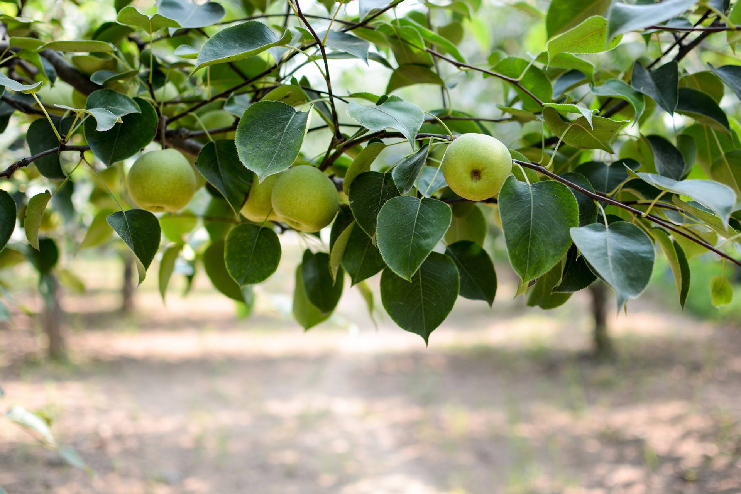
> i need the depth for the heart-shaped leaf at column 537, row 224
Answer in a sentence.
The distance from the camera to the heart-shaped leaf at column 537, row 224 is 64.1 cm.
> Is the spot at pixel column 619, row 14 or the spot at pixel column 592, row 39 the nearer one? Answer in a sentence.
Between the spot at pixel column 619, row 14 and the spot at pixel column 592, row 39, the one more in the foreground is the spot at pixel column 619, row 14.
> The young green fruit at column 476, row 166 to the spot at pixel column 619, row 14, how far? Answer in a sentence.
The spot at pixel column 619, row 14 lies at a distance from the young green fruit at column 476, row 166 of about 18.1 cm.
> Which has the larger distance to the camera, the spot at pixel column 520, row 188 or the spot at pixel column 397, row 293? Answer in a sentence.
Out of the spot at pixel column 520, row 188 and the spot at pixel column 397, row 293, the one further from the camera is the spot at pixel column 397, row 293.
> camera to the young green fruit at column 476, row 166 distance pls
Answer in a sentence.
Measured from the camera, the young green fruit at column 476, row 166 is 67.8 cm away.
